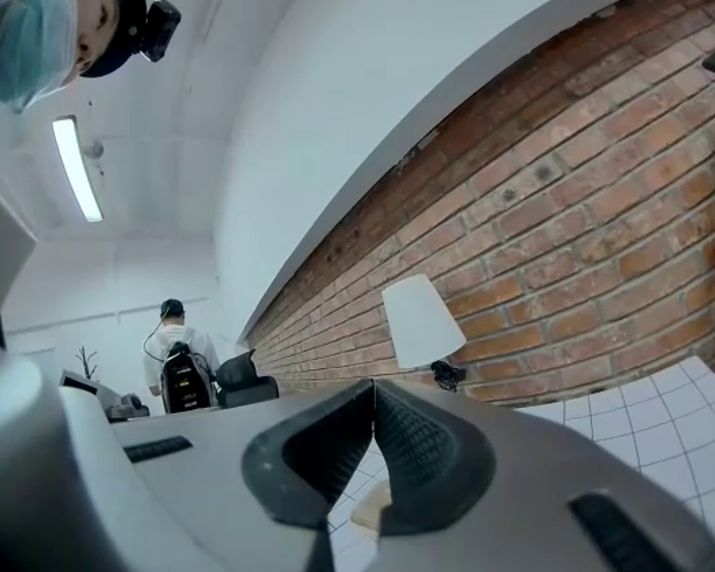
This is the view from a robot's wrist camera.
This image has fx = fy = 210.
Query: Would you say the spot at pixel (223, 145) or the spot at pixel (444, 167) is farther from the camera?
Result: the spot at pixel (223, 145)
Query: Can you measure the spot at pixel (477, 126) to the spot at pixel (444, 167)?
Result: 0.13 m
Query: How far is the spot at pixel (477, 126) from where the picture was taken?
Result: 0.35 m
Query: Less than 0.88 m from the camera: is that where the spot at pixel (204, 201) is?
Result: no
